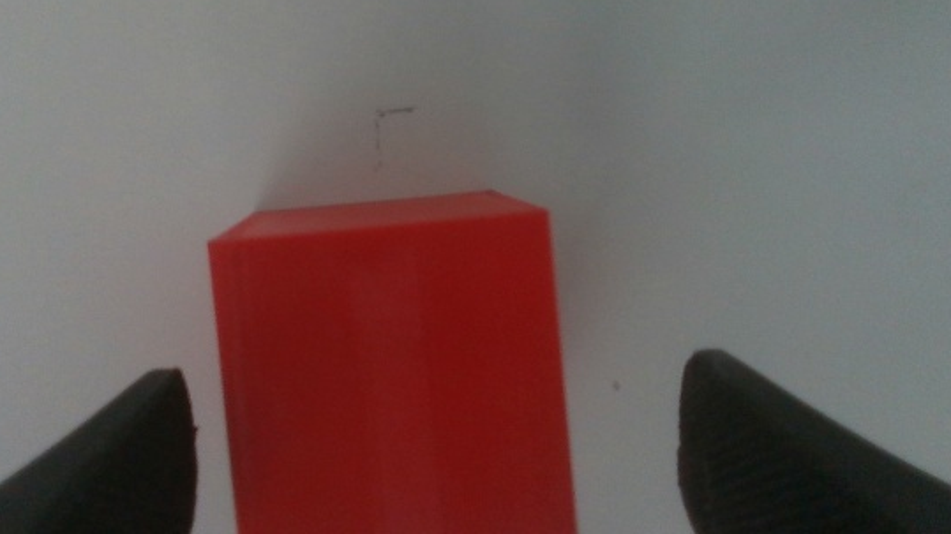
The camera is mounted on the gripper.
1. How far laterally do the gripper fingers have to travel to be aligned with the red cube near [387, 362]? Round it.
Left: 1 cm
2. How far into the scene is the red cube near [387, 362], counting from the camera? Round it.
Roughly 12 cm
